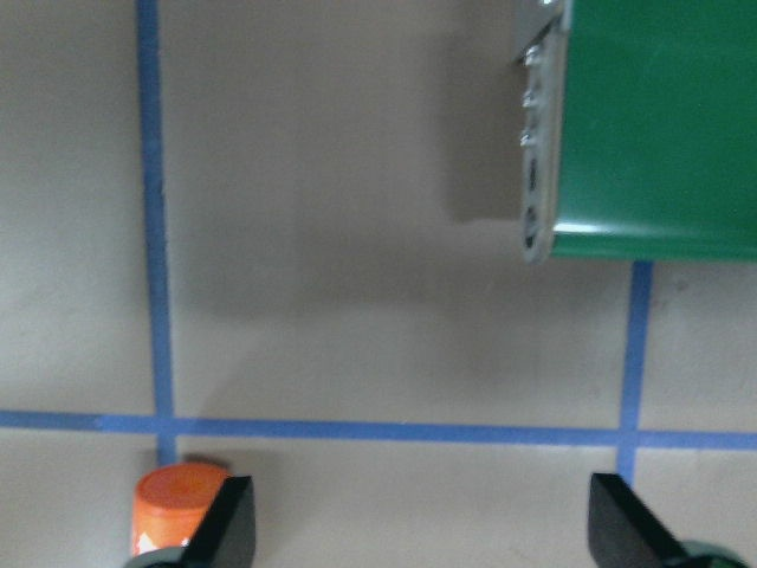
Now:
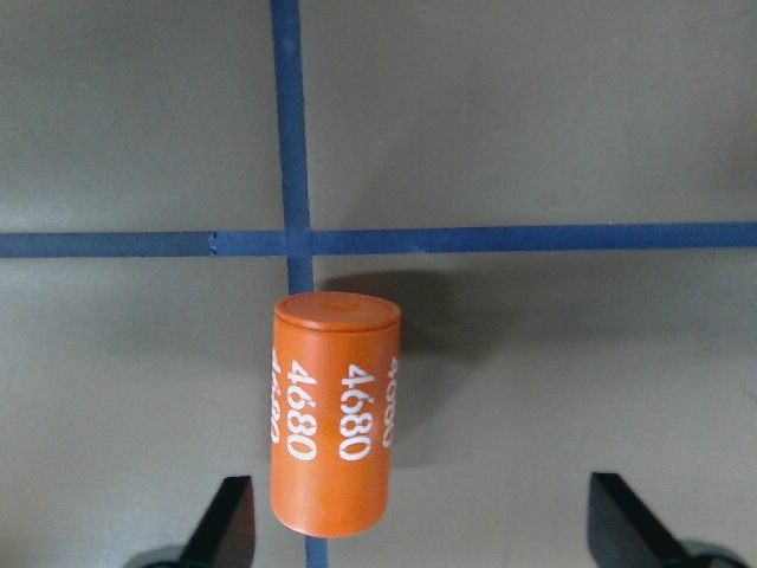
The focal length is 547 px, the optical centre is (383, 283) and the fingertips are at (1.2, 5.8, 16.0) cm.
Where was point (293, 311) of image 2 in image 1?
[148, 493]
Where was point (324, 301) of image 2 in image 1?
[177, 478]
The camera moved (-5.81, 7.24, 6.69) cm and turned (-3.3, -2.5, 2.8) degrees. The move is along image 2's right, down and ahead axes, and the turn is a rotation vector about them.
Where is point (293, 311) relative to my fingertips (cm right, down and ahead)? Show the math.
In image 1: (148, 493)
Lens distortion: small
Without the rotation = (148, 493) rotated by (3.3, 2.5, -2.8) degrees = (190, 465)
Disparity in y = 465 - 311 = 154 px
Pixels from centre = 465 - 283 = 182 px
Depth = (focal length · move down - pixels from centre · move ahead) / disparity = (547 · 7.24 - 182 · 6.69) / 154 = (3960.28 - 1217.58) / 154 = 2742.7 / 154 = 17.8 cm
Right of the camera = (x - centre x) · depth / focal length = (293 - 383) · 17.8 / 547 = -2.9 cm
Down from the camera = (y - centre y) · depth / focal length = (311 - 283) · 17.8 / 547 = 0.9 cm
From the fingertips = (right, down, depth) - fingertips = (-2.9, 0.9, 17.8) - (1.2, 5.8, 16.0) = (-4.1, -4.9, 1.8) cm
Between the fingers? no
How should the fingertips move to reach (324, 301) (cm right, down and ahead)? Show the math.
In image 1: (177, 478)
Lens distortion: small
Without the rotation = (177, 478) rotated by (3.3, 2.5, -2.8) degrees = (216, 449)
Disparity in y = 449 - 301 = 148 px
Pixels from centre = 449 - 283 = 166 px
Depth = (focal length · move down - pixels from centre · move ahead) / disparity = (547 · 7.24 - 166 · 6.69) / 148 = (3960.28 - 1110.54) / 148 = 2849.74 / 148 = 19.3 cm
Right of the camera = (x - centre x) · depth / focal length = (324 - 383) · 19.3 / 547 = -2.1 cm
Down from the camera = (y - centre y) · depth / focal length = (301 - 283) · 19.3 / 547 = 0.6 cm
From the fingertips = (right, down, depth) - fingertips = (-2.1, 0.6, 19.3) - (1.2, 5.8, 16.0) = (-3.3, -5.2, 3.3) cm
Between the fingers? no
